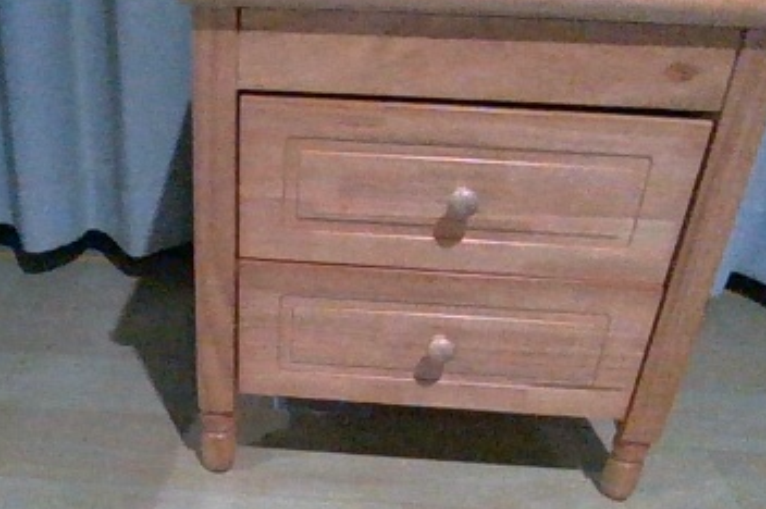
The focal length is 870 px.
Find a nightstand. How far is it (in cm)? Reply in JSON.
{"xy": [475, 142], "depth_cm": 67.8}
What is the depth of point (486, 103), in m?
0.669
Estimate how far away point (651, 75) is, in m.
0.637
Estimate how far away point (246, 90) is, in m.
0.675
